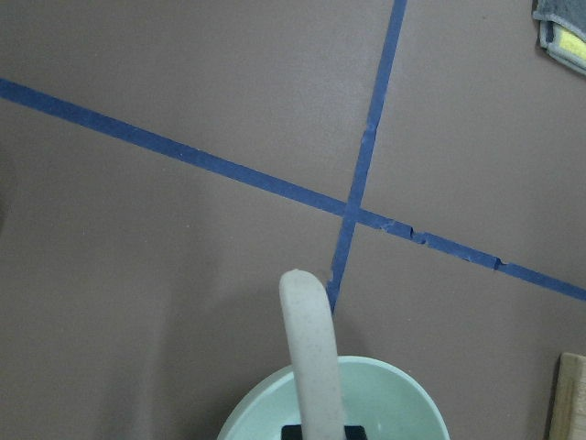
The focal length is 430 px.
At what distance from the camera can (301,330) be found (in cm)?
12.2

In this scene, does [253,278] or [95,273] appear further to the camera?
[253,278]

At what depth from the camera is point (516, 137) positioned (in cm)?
33.4

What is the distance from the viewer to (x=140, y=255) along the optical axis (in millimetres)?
235

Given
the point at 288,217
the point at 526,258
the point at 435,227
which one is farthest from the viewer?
the point at 526,258

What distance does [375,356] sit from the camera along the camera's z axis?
0.279 metres

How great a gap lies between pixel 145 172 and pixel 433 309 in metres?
0.209

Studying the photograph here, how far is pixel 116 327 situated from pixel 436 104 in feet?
0.844

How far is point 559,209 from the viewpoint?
1.129ft

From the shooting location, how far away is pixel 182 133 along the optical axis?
24.7 cm

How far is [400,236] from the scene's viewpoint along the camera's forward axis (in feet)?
0.956

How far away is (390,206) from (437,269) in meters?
0.057

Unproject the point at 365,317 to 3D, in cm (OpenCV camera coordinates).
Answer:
(4.7, 6.2, 27.8)

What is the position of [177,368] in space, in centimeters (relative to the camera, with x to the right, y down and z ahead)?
(-6.5, 8.1, 23.7)

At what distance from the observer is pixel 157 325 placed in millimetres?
235

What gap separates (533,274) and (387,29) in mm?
215

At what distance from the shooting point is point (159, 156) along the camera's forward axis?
0.242 meters

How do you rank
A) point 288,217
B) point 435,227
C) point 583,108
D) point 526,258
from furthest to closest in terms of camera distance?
point 583,108, point 526,258, point 435,227, point 288,217

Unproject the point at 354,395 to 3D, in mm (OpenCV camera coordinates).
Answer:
(36, 101, 249)

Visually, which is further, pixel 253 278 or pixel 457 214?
pixel 457 214

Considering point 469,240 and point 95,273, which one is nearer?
point 95,273

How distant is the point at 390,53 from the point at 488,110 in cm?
9.1
